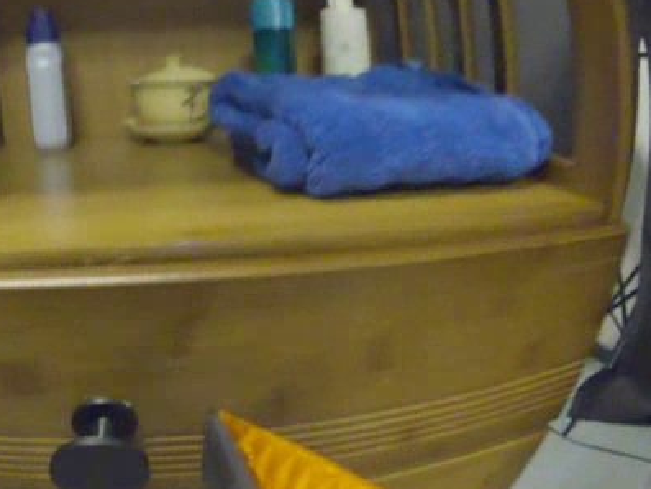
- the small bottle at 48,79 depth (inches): 14.7
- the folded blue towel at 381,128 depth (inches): 10.2
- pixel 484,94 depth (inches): 12.5
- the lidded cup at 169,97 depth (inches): 15.7
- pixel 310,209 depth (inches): 9.7
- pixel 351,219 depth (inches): 9.3
